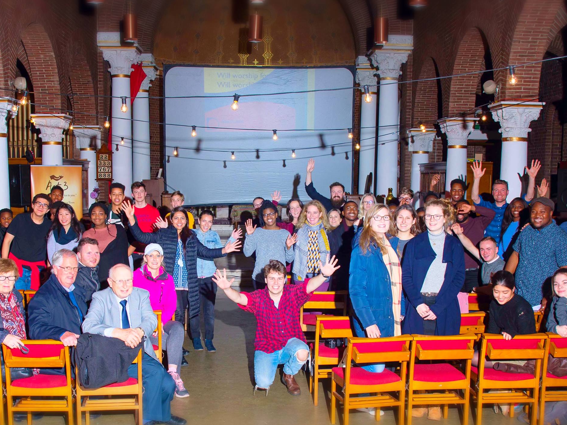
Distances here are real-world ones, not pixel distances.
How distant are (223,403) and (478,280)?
3209mm

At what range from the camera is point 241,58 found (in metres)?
16.9

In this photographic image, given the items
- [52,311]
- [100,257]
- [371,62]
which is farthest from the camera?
[371,62]

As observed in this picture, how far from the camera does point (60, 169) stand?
376 inches

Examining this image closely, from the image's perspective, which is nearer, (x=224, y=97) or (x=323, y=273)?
(x=323, y=273)

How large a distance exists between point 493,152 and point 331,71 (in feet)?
17.7

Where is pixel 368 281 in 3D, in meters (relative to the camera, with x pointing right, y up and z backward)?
(0.62, -0.50, -3.85)

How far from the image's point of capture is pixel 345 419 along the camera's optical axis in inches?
141

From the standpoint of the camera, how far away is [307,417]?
13.2 ft

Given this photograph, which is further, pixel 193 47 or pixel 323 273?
pixel 193 47

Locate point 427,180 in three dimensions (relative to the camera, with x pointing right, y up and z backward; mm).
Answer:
(3544, 786, -12981)

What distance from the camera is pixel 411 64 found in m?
13.7

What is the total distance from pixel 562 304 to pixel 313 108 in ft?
43.7

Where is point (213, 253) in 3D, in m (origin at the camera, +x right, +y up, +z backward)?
(-0.70, -0.41, -5.35)

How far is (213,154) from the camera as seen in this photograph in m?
16.8

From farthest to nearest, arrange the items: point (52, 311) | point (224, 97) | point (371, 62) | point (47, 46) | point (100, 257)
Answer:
1. point (224, 97)
2. point (371, 62)
3. point (47, 46)
4. point (100, 257)
5. point (52, 311)

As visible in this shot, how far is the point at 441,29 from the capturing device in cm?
1182

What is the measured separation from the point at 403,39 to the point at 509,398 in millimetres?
10976

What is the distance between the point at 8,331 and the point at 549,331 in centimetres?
396

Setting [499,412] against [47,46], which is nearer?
[499,412]

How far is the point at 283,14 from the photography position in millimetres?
16845

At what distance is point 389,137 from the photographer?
1354 cm

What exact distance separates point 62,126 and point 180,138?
16.3ft
